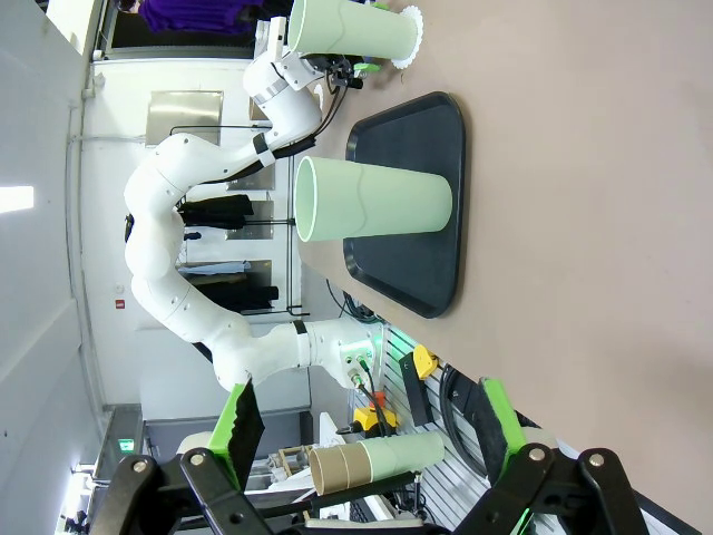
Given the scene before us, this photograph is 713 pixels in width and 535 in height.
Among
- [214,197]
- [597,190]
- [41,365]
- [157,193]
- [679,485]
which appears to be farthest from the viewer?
[214,197]

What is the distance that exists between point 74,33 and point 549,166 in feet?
15.262

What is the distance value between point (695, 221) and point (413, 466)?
646mm

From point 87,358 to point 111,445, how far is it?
1032 millimetres

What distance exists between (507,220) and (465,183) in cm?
7.7

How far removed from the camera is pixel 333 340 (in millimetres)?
944

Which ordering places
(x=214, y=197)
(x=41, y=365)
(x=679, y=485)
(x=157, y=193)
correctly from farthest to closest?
(x=214, y=197), (x=41, y=365), (x=157, y=193), (x=679, y=485)

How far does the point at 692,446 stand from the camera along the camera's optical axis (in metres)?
0.181

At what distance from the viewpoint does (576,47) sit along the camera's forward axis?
0.252 metres

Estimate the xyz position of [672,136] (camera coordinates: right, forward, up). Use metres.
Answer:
(0.198, 0.193, 0.090)

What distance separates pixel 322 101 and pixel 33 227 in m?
3.027

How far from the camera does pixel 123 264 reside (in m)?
3.652

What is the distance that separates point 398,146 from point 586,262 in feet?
1.101

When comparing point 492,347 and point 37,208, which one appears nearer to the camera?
point 492,347

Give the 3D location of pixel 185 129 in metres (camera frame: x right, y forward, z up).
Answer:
(-1.802, 3.675, 1.505)

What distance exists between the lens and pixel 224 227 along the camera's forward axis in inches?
150.48

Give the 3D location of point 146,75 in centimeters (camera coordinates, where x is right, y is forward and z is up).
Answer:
(-227.5, 347.4, 213.3)

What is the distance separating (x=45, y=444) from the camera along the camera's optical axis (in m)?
2.333

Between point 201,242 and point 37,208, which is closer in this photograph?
point 37,208

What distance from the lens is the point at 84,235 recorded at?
136.23 inches

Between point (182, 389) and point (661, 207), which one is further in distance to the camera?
point (182, 389)

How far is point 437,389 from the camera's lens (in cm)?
74.9

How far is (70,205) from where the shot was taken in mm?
3175
